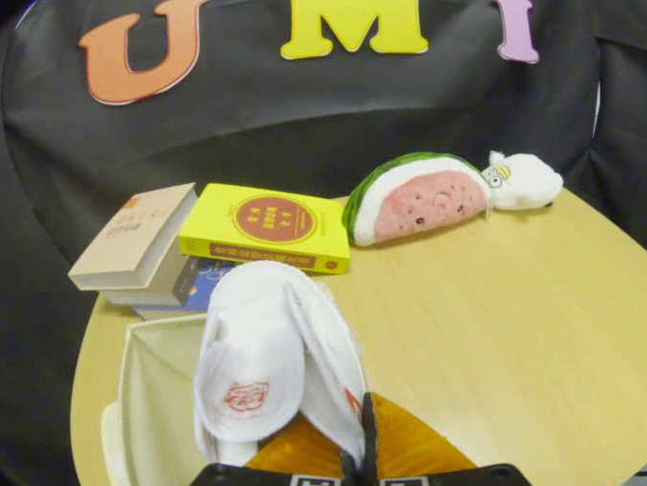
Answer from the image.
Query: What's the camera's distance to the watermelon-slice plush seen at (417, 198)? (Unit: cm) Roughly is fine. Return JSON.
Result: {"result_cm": 50}
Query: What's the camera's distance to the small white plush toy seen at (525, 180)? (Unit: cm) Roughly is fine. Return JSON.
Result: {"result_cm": 53}
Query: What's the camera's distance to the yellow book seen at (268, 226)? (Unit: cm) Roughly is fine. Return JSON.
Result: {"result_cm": 50}
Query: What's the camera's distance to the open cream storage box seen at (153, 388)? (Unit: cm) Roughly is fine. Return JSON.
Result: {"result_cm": 24}
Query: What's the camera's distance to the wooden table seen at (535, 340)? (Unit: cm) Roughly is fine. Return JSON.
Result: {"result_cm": 33}
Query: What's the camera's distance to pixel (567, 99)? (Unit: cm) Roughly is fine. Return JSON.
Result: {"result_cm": 70}
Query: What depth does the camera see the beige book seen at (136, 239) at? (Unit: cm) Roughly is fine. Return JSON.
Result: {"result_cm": 46}
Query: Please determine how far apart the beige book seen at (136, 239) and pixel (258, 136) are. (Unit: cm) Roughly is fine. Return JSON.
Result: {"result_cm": 38}
